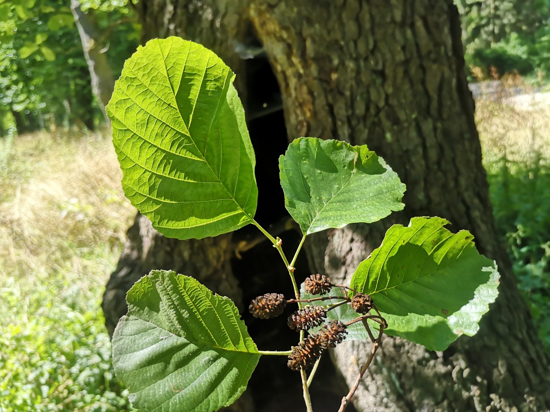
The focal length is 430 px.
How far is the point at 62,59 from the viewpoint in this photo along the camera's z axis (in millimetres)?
12465

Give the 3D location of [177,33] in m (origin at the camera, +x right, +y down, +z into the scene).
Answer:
(-0.39, -0.69, 1.71)

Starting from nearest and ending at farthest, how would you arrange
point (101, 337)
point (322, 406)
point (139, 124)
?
point (139, 124) < point (322, 406) < point (101, 337)

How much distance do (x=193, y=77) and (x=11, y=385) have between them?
2734 mm

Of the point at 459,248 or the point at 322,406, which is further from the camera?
the point at 322,406

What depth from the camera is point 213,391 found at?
1.57 ft

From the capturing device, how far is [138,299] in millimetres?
484

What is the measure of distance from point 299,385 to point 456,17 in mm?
1846

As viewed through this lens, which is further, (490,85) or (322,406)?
(490,85)

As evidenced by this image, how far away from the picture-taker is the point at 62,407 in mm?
2318

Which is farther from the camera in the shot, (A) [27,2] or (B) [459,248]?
(A) [27,2]

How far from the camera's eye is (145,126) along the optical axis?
466 millimetres

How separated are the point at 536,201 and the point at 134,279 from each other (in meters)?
3.14

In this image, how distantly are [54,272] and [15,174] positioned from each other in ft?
17.0

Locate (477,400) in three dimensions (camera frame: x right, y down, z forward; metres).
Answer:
(0.67, 0.65, 1.42)

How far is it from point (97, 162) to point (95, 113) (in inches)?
418

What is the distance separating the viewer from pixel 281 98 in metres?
1.90

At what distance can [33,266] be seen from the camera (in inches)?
175

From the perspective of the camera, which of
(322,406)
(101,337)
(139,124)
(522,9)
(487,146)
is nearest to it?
(139,124)

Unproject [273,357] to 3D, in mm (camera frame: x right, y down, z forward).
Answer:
(-8, 756, 2141)

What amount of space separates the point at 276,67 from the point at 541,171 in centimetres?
343

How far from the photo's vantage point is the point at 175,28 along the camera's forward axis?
1.71 meters

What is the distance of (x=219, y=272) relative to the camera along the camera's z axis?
1934mm
